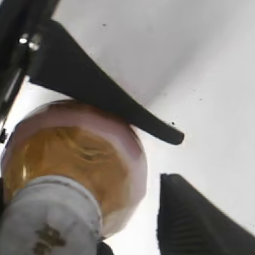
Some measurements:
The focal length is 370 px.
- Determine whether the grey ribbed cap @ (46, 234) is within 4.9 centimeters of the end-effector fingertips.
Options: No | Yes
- Yes
